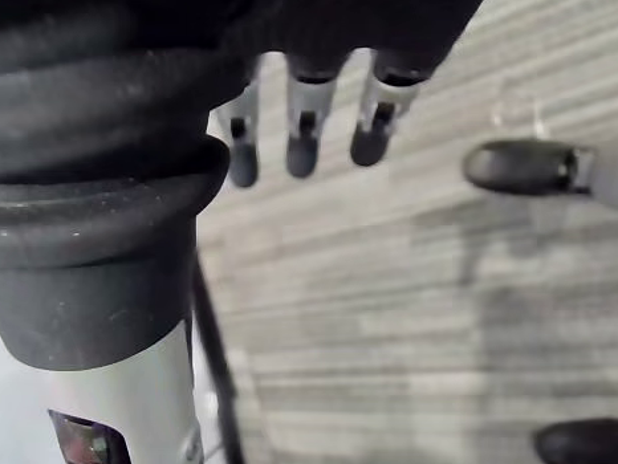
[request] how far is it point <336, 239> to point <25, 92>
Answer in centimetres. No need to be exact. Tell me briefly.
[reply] Just about 61 centimetres.
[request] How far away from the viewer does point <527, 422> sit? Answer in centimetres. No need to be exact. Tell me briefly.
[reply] It's about 57 centimetres away.
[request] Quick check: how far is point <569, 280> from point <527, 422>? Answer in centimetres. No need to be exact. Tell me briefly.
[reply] I get 20 centimetres.
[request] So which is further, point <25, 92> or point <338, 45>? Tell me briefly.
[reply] Point <338, 45>.
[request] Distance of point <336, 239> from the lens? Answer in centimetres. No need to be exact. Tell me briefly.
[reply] The camera is 65 centimetres from point <336, 239>.
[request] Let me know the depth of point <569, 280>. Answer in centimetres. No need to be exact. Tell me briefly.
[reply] Close to 53 centimetres.
